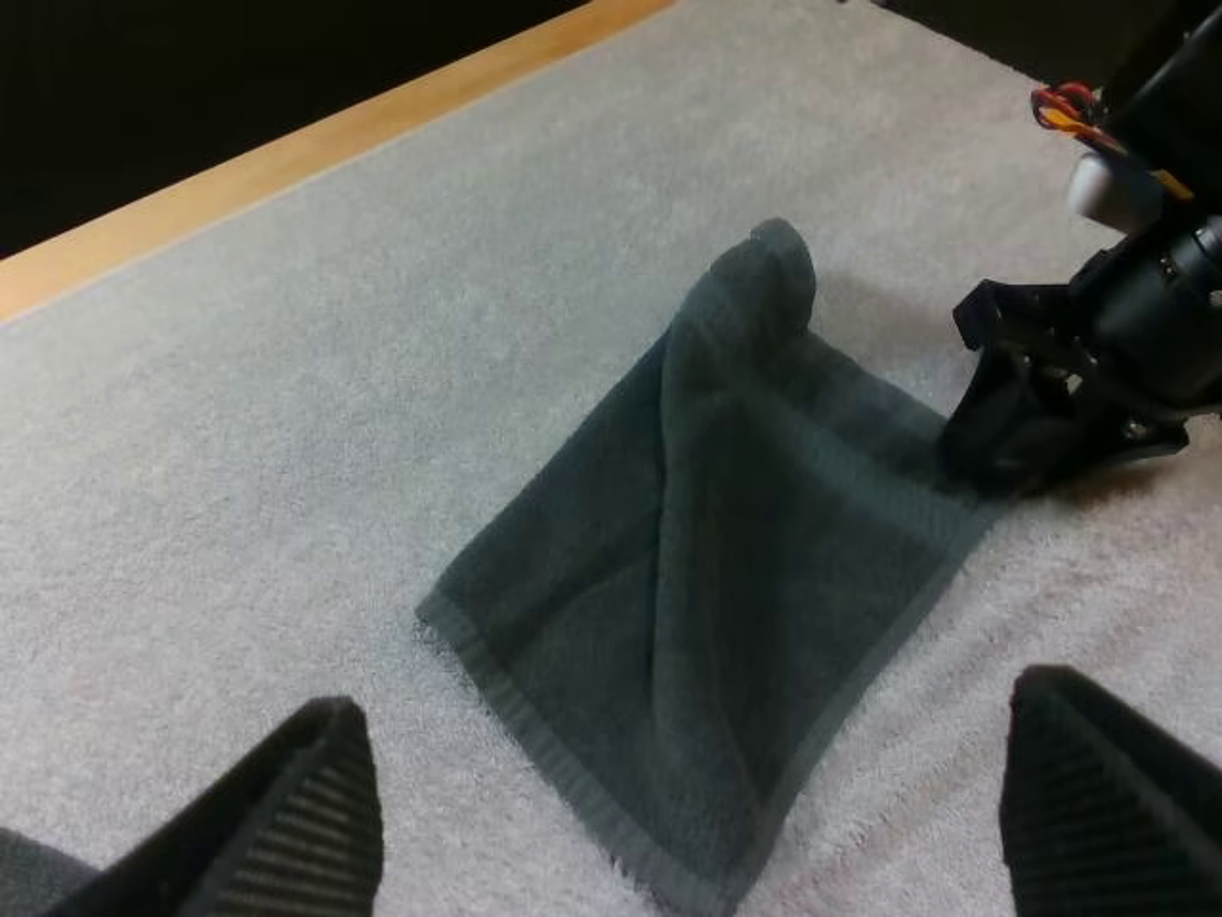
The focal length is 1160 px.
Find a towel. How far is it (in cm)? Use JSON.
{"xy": [676, 612], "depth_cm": 47.3}
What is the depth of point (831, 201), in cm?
63.8
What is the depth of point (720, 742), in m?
0.439
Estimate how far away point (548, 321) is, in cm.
59.9
